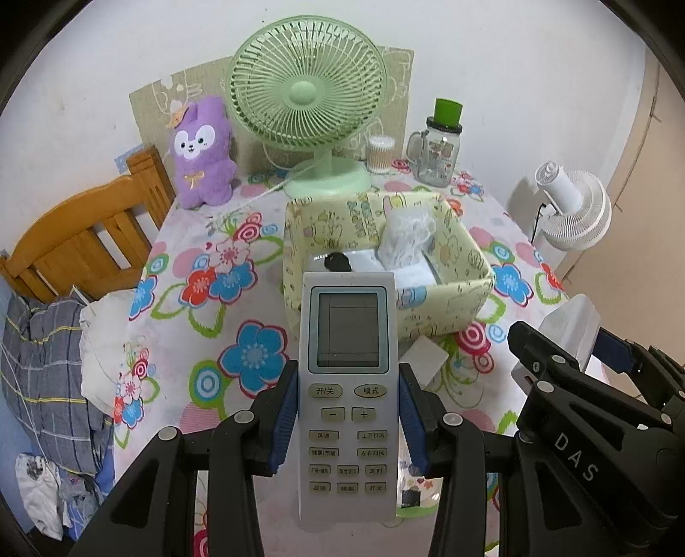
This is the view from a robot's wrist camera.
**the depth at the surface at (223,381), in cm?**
Roughly 26.2 cm

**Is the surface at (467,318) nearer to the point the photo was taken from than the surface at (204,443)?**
No

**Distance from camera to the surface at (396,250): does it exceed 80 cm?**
No

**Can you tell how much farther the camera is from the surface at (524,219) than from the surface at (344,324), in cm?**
Roughly 71.1 cm

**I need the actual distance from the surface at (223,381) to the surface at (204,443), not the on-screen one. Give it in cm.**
Roughly 22.2 cm

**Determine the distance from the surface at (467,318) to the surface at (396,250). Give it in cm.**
Roughly 12.2 cm

